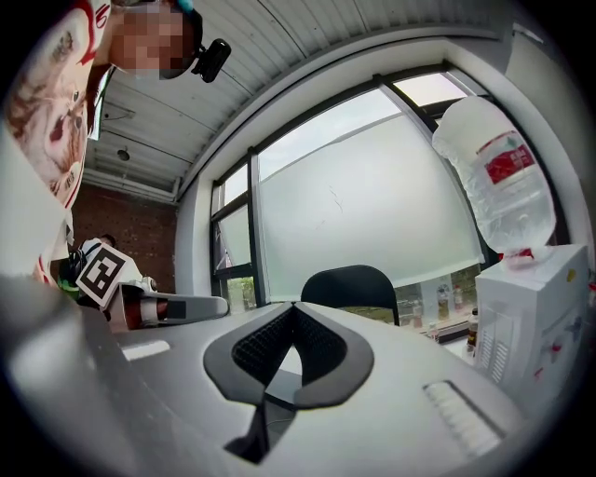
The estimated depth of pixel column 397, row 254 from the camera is 0.73 m.
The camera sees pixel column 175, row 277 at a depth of 1.98 m.
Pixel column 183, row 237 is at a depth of 1.82 m.
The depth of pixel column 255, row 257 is 1.22 m.
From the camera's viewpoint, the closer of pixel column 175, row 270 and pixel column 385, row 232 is pixel column 385, row 232.
